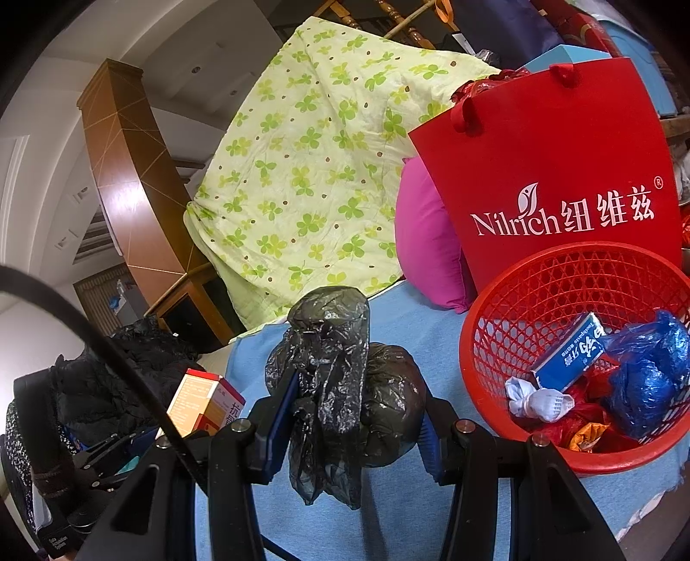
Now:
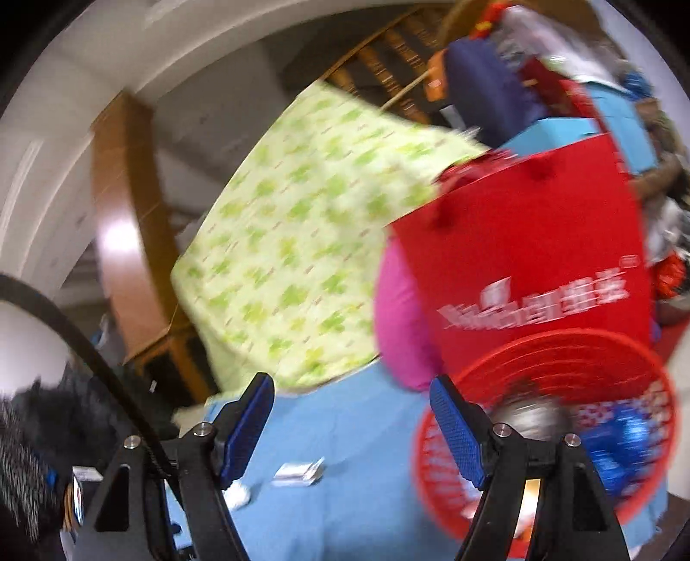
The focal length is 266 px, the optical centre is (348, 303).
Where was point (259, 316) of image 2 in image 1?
[277, 247]
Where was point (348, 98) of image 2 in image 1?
[349, 28]
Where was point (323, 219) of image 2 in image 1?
[335, 145]
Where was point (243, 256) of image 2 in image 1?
[255, 190]
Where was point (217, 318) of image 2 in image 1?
[234, 254]
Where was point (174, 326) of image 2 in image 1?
[190, 270]
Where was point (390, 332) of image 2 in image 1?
[415, 248]
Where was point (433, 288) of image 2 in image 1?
[460, 195]
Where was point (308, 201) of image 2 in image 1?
[318, 128]
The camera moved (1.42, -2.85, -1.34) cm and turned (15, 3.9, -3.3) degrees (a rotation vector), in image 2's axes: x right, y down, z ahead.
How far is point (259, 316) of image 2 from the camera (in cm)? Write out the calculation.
In image 1: (277, 247)
Lens distortion: small
With the camera's turn undone = (277, 247) rotated by (-15, -3.9, 3.3) degrees = (260, 313)
Shift in y = 313 - 316 = -3 px, too small to triangulate
Depth: about 114.3 cm
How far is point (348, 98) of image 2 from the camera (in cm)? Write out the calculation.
In image 1: (349, 28)
Lens distortion: too large to triangulate
Depth: about 97.8 cm
